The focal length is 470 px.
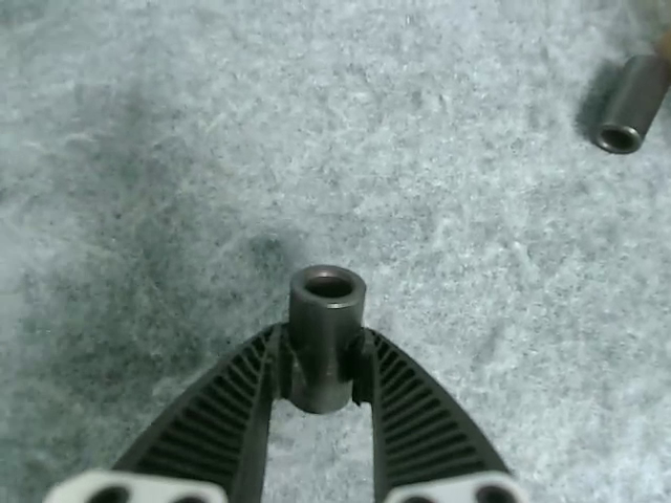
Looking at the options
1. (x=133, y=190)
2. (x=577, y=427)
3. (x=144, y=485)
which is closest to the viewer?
(x=144, y=485)

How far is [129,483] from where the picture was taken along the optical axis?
6.9cm

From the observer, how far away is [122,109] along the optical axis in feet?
0.636

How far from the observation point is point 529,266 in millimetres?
168

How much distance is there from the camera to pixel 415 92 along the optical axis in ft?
0.625

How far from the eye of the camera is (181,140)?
7.43 inches

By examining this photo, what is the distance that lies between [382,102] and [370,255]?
0.064m

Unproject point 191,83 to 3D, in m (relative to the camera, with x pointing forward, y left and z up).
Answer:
(0.196, 0.065, 0.070)

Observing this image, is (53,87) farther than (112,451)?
Yes

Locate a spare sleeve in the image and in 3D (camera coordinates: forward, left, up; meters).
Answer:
(629, 106), at (0.171, -0.101, 0.052)

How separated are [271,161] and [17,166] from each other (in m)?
0.102

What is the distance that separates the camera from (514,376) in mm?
158

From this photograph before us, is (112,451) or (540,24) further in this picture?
(540,24)

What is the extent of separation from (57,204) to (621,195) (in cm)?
21.3

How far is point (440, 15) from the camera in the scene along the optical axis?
7.87 inches

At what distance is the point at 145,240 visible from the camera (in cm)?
17.8

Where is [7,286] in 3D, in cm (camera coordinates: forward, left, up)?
(17.6, 12.7, -1.3)

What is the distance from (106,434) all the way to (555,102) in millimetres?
204

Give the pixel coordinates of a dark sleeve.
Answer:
(327, 305)
